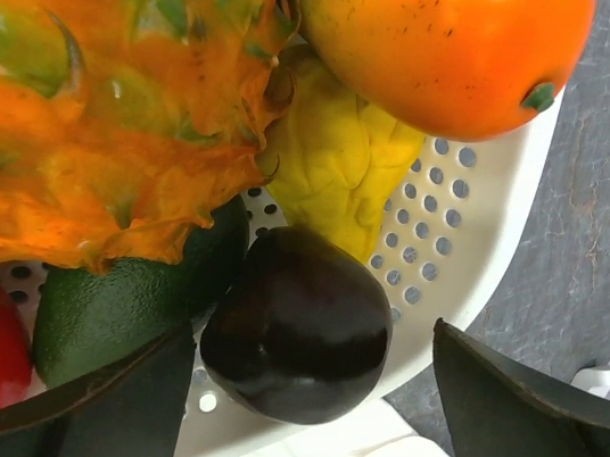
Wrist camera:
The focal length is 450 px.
Determine whether the dark fruit at (x=291, y=323) is within 5 centimetres of the end-effector fingertips. (yes/no)

yes

Exercise: find the lateral displacement from the fingertips to the basket at (x=475, y=222). (Unit: cm)

5.7 centimetres right

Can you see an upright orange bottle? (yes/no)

no

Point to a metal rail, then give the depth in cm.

metal rail not visible

I'm aiming for the orange fruit at (x=445, y=57): left or right from here?

right

